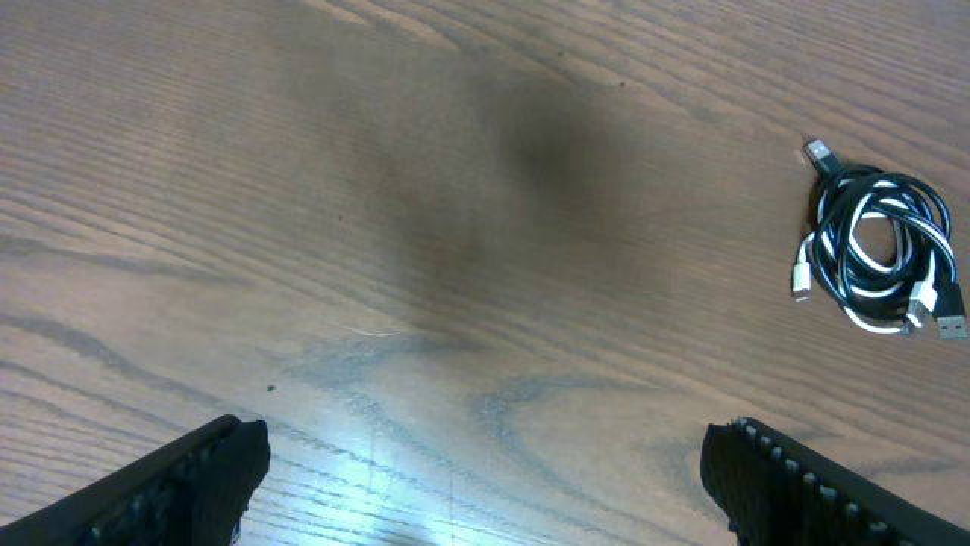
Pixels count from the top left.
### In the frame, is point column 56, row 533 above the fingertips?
No.

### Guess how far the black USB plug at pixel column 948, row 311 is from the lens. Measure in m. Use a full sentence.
Along the camera's viewing axis, the black USB plug at pixel column 948, row 311 is 0.289 meters out.

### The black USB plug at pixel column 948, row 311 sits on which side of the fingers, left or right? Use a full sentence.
To grasp the black USB plug at pixel column 948, row 311, the jaws have to slide right.

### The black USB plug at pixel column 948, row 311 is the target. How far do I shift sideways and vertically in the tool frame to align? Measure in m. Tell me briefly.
Shift 0.272 meters right and 0.075 meters down.

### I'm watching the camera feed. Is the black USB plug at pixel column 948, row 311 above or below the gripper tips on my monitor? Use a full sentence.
The black USB plug at pixel column 948, row 311 appears above the gripper tips in the image.

